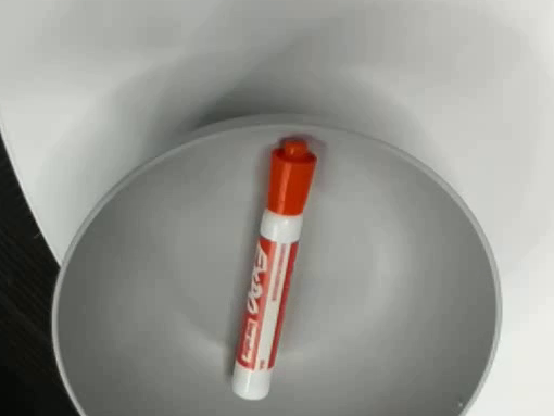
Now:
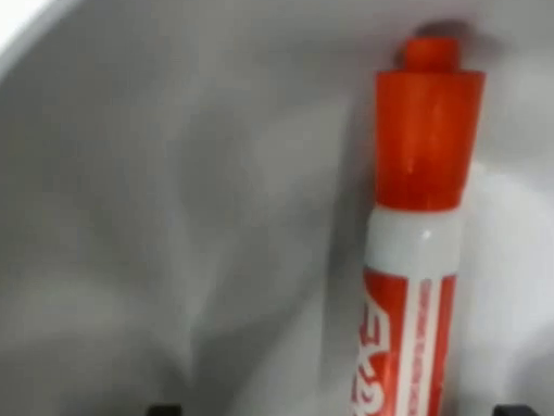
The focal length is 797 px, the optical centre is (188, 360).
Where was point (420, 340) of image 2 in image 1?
[280, 268]
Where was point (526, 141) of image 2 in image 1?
[337, 181]
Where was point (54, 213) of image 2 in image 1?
[133, 212]
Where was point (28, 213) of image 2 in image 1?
[125, 214]
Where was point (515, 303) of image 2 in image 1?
[329, 250]
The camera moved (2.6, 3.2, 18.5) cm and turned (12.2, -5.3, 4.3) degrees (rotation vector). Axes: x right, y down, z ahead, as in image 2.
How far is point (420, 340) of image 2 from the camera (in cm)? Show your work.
Match in image 1: (280, 268)
Lens distortion: small
Without the rotation = (280, 268) rotated by (-12.2, 5.3, -4.3) degrees = (355, 429)
Parallax in y = 429 - 340 = 89 px
Pixels from centre = 429 - 360 = 69 px
Depth = (focal length * move down - pixels from centre * move ahead) / parallax = (797 * 3.2 - 69 * 18.5) / 89 = (2550.4 - 1276.5) / 89 = 1273.9 / 89 = 14.3 cm
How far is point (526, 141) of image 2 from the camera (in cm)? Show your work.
Match in image 1: (337, 181)
Lens distortion: small
Without the rotation = (337, 181) rotated by (-12.2, 5.3, -4.3) degrees = (403, 338)
Parallax in y = 338 - 141 = 197 px
Pixels from centre = 338 - 360 = -22 px
Depth = (focal length * move down - pixels from centre * move ahead) / parallax = (797 * 3.2 - (-22) * 18.5) / 197 = (2550.4 - (-407)) / 197 = 2957.4 / 197 = 15.0 cm
